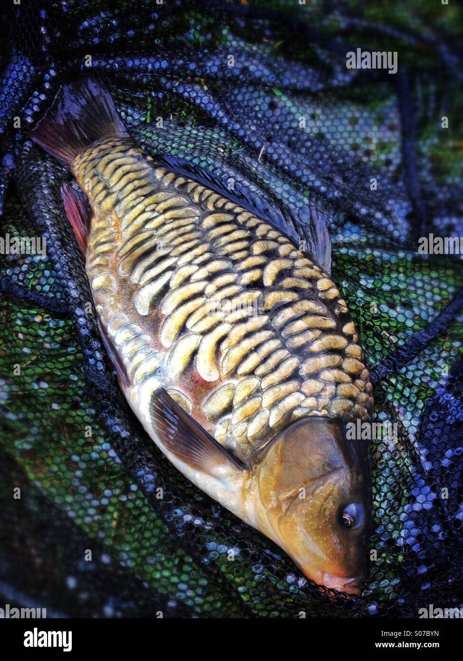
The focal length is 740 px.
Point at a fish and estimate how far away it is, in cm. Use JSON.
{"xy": [221, 341], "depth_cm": 47.7}
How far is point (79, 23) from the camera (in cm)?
55.5
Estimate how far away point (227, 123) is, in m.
0.584
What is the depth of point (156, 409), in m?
0.491
